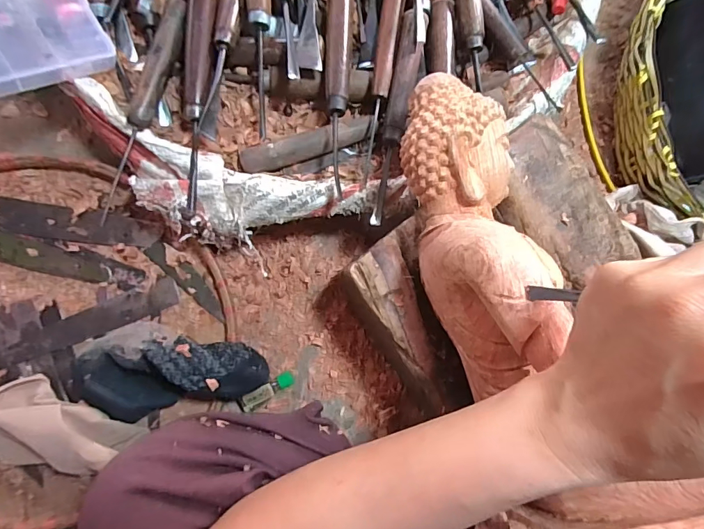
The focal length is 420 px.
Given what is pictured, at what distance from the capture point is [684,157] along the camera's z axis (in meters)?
0.357

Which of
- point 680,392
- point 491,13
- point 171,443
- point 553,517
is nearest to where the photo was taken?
point 680,392

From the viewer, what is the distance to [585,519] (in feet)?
0.701

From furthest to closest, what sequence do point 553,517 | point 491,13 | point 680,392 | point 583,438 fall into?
point 491,13, point 553,517, point 583,438, point 680,392

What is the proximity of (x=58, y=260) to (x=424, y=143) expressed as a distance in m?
0.324

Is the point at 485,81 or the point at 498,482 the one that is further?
the point at 485,81

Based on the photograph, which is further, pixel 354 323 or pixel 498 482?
pixel 354 323

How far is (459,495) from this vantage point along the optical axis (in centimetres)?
17.9

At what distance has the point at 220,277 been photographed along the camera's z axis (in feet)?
1.242

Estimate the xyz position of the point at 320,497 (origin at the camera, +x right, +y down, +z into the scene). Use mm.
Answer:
(-15, 119, 215)

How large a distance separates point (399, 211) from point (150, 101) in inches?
7.84

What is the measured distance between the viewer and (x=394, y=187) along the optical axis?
333mm

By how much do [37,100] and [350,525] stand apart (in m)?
0.418

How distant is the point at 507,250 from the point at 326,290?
21.1cm

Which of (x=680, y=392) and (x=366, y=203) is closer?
(x=680, y=392)

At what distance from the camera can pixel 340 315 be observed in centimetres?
39.4

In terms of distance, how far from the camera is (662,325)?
0.132 meters

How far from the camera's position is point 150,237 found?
0.383 metres

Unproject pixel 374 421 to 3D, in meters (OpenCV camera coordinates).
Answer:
(0.023, 0.147, 0.391)

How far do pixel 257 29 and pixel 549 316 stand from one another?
290 millimetres

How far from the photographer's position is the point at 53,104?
1.276 feet

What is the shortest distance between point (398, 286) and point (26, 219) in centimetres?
31.5

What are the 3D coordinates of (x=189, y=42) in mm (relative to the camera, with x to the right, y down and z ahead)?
(-115, -159, 319)
